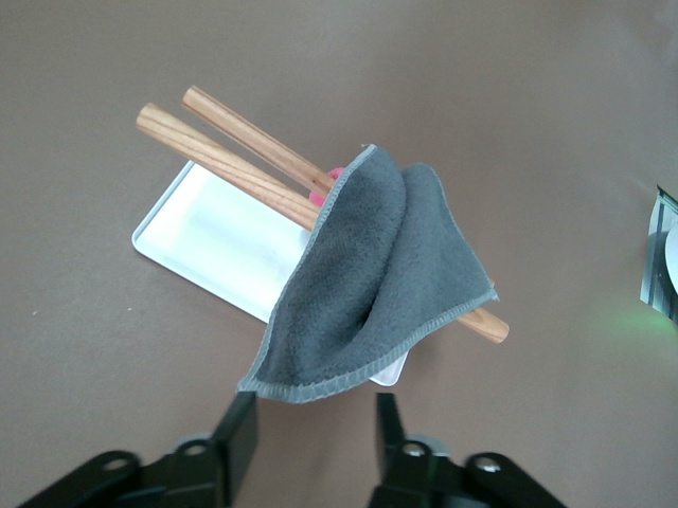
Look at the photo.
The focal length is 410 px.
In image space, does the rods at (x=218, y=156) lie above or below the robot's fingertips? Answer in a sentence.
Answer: In the photo, the rods at (x=218, y=156) is above the robot's fingertips.
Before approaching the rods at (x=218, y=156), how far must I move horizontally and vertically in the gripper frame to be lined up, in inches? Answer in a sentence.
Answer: The sideways and vertical offset from the gripper's axis to the rods at (x=218, y=156) is 2.1 in left and 4.3 in up.
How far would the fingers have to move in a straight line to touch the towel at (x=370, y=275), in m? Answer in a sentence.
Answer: The gap from the gripper tips to the towel at (x=370, y=275) is around 0.066 m.
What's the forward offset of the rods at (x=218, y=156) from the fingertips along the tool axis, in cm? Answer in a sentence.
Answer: The forward distance from the fingertips along the gripper's axis to the rods at (x=218, y=156) is 5.5 cm.
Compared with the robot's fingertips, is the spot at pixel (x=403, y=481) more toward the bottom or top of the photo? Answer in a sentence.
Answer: The spot at pixel (x=403, y=481) is nearer the bottom of the photo than the robot's fingertips.
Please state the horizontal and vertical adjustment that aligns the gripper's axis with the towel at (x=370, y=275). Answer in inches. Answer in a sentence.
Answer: The in-plane displacement from the gripper axis to the towel at (x=370, y=275) amounts to 0.9 in right and 2.0 in up.
